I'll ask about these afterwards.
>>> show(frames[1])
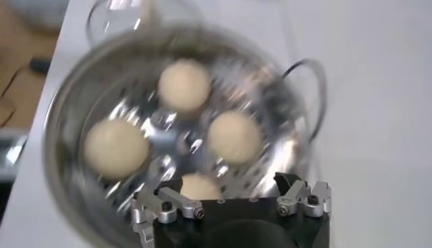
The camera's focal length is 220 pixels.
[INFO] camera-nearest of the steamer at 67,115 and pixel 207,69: steamer at 67,115
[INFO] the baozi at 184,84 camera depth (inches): 11.7
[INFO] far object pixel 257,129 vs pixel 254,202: pixel 257,129
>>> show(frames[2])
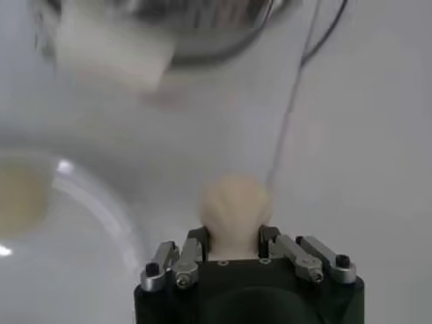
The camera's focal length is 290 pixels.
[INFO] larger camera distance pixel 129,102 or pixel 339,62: pixel 339,62
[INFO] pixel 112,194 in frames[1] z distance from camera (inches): 10.8
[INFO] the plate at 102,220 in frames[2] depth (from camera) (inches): 15.7
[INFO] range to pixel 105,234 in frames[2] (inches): 15.8
